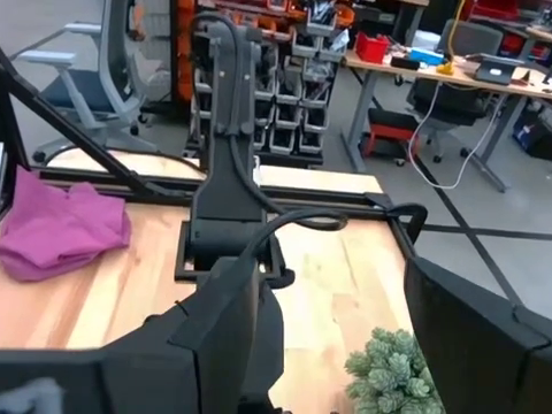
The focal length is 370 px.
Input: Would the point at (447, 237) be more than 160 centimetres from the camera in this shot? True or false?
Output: true
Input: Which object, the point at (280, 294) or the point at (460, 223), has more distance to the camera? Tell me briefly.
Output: the point at (460, 223)
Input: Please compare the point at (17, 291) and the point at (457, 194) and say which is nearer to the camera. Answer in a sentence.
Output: That's the point at (17, 291).
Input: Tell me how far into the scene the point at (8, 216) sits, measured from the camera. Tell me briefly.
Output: Around 61.8 centimetres.
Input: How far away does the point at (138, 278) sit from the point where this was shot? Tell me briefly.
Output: 59.1 centimetres or so.
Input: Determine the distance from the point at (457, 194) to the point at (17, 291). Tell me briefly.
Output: 274.2 centimetres or so.
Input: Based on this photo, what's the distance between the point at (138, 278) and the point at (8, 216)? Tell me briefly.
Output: ~23.9 centimetres
